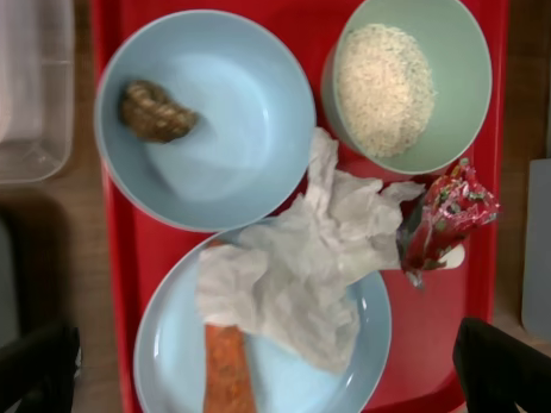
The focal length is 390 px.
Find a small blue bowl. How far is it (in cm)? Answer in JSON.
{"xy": [245, 116], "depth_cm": 25.9}
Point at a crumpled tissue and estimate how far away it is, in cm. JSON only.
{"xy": [294, 264], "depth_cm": 24.2}
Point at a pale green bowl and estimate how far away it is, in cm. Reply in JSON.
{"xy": [465, 56], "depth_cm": 26.8}
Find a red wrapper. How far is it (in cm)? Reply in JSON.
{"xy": [446, 217], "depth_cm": 31.4}
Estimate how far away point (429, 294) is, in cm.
32.8
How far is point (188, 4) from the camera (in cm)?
24.5
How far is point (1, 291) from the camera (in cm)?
23.2
